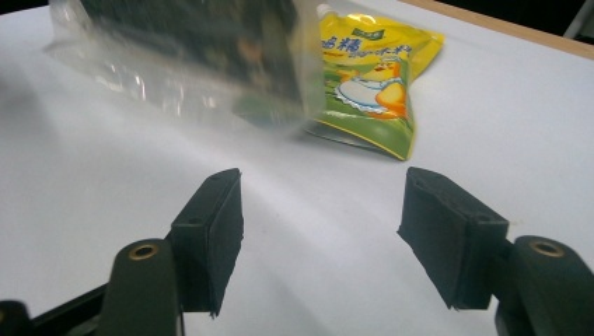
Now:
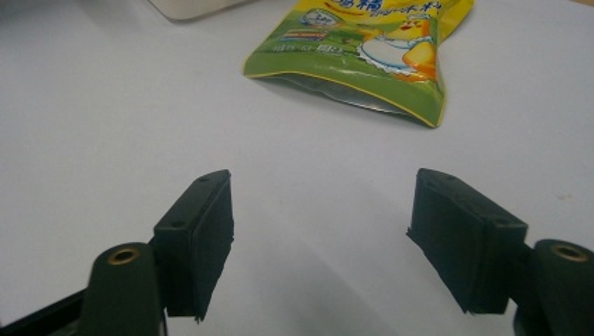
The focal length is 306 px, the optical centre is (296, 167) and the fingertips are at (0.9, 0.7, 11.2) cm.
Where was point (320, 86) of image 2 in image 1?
[300, 122]
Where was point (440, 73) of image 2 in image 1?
[410, 110]
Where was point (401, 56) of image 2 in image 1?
[374, 96]
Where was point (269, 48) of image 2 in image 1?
[257, 88]
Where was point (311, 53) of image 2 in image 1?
[294, 94]
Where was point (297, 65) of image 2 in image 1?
[281, 104]
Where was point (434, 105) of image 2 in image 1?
[404, 140]
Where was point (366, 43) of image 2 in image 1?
[343, 84]
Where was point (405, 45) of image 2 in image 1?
[378, 86]
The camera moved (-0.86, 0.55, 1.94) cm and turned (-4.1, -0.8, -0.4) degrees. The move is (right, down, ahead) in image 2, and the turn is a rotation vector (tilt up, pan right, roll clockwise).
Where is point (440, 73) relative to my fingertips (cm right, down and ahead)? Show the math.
Match in image 1: (410, 110)
Lens distortion: small
Corrected for the turn = (410, 110) rotated by (4.1, 0.8, 0.4) degrees = (417, 87)
Disparity in x = 417 − 440 = -23 px
Pixels from centre = 417 − 296 = 121 px
Depth = (focal length × move right − pixels from centre × move ahead) ÷ disparity = (306 × (-0.86) − 121 × 1.94) ÷ (-23) = (-263.16 − 234.74) ÷ (-23) = -497.9 ÷ (-23) = 21.6 cm
Right of the camera ≈ 10.3 cm
Down from the camera ≈ -6.8 cm
From the fingertips = (right, down, depth) − fingertips = (10.3, -6.8, 21.6) − (0.9, 0.7, 11.2) = (9.4, -7.5, 10.4) cm
Between the fingers? no
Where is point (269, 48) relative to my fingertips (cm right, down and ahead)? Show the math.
Match in image 1: (257, 88)
Lens distortion: small
Corrected for the turn = (257, 88) rotated by (4.1, 0.8, 0.4) degrees = (261, 64)
Disparity in y = 64 − 48 = 16 px
Pixels from centre = 64 − 167 = -103 px
Depth = (focal length × move down − pixels from centre × move ahead) ÷ disparity = (306 × 0.55 − (-103) × 1.94) ÷ 16 = (168.3 − (-199.82)) ÷ 16 = 368.12 ÷ 16 = 23.0 cm
Right of the camera = (x − centre x) × depth ÷ focal length = (269 − 296) × 23.0 ÷ 306 = -2.0 cm
Down from the camera = (y − centre y) × depth ÷ focal length = (48 − 167) × 23.0 ÷ 306 = -8.9 cm
From the fingertips = (right, down, depth) − fingertips = (-2.0, -8.9, 23.0) − (0.9, 0.7, 11.2) = (-2.9, -9.6, 11.8) cm
Between the fingers? no
